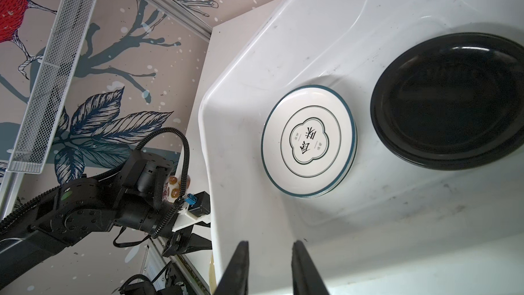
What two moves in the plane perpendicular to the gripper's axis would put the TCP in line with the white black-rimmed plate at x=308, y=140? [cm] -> 7.1 cm to the right, then 6.4 cm down
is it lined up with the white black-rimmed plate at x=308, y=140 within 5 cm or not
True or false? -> false
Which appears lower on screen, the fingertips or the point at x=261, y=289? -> the point at x=261, y=289
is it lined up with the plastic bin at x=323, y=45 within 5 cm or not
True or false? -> false
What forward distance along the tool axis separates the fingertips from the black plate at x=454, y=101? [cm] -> ~15.9 cm
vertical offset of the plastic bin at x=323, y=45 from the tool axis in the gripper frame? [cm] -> 7.4 cm up
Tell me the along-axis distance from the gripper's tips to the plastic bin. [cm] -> ~29.3 cm
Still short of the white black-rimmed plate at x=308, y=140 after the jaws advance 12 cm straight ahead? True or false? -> true
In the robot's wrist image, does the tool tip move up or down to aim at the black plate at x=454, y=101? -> up
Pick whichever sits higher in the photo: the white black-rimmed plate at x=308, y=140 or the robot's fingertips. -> the white black-rimmed plate at x=308, y=140
